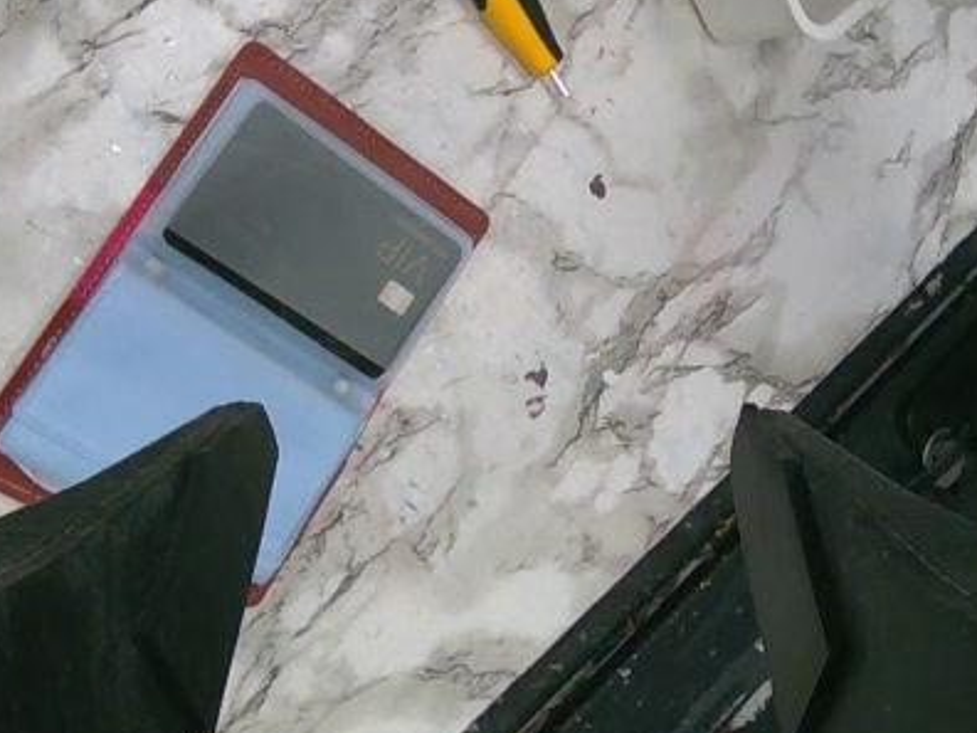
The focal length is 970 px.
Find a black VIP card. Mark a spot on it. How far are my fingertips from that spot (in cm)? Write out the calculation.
Where the fingertips would meet: at (499, 431), depth ~ 14.9 cm
Black VIP card: at (292, 215), depth ~ 31.1 cm
Ahead = object depth - fingertip depth = 31.1 - 14.9 = 16.2 cm
Right of the fingertips ~ -7.4 cm
Down from the fingertips ~ -4.9 cm
Total distance = sqrt(ahead**2 + right**2 + down**2) = sqrt(16.2**2 + (-7.4)**2 + (-4.9)**2) = 18.5 cm
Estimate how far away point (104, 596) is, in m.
0.09
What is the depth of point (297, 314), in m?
0.32
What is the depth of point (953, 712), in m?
0.07
